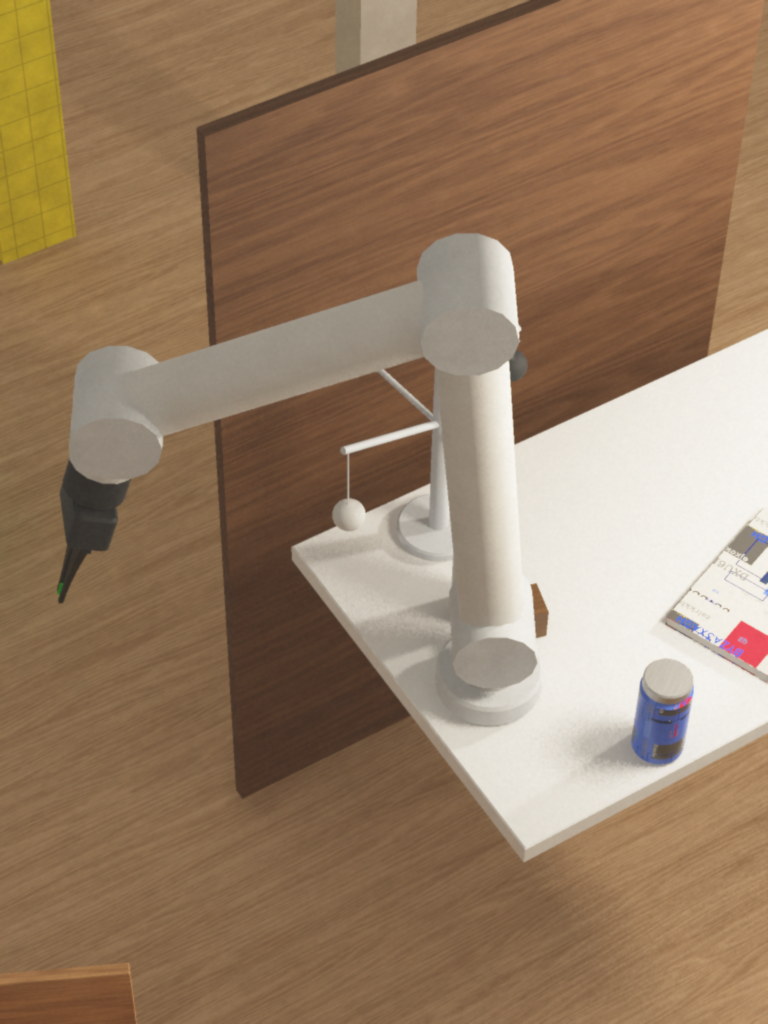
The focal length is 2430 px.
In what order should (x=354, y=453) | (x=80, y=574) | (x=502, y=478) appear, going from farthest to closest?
(x=80, y=574), (x=354, y=453), (x=502, y=478)

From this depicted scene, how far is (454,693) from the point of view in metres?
2.904

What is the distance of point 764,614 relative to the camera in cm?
301.2

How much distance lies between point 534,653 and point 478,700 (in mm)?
112

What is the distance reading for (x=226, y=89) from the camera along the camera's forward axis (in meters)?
4.876

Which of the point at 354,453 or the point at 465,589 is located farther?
the point at 354,453

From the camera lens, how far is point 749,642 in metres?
2.983

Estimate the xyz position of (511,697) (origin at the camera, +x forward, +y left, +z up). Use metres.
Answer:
(2.901, -0.152, -0.221)

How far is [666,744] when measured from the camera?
2845 mm

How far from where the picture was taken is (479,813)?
3.746 metres

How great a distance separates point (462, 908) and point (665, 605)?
79.6 cm

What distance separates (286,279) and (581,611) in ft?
1.809

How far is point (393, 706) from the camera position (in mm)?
3818

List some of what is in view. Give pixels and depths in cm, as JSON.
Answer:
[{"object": "jar", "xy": [662, 711], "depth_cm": 279.7}]

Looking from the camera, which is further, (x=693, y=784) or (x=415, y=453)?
(x=693, y=784)

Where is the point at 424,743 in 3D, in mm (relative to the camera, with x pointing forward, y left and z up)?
(3831, -64, -365)

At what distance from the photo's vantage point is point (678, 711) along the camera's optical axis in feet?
9.185

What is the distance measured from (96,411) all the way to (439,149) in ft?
2.146
